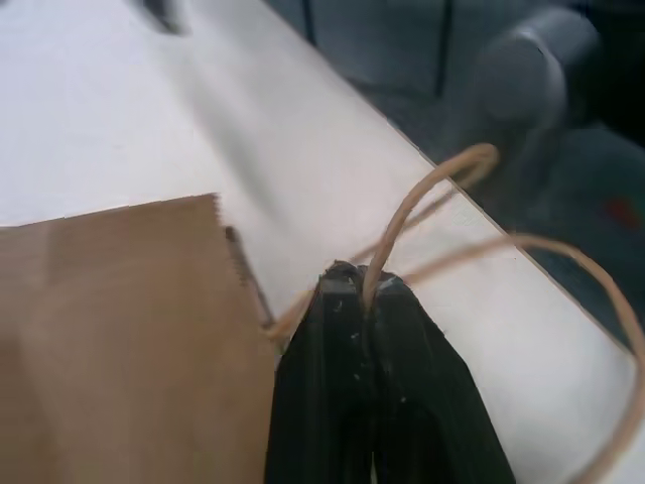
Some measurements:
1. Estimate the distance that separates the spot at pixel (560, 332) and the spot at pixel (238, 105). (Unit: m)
Looks like 0.174 m.
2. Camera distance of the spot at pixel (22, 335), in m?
Approximately 0.109 m.
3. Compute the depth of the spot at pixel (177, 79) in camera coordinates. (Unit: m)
The spot at pixel (177, 79) sits about 0.232 m away.
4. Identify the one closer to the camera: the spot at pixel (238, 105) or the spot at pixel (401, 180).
That would be the spot at pixel (401, 180).
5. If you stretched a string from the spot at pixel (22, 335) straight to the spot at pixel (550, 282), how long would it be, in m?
It comes to 0.155 m.
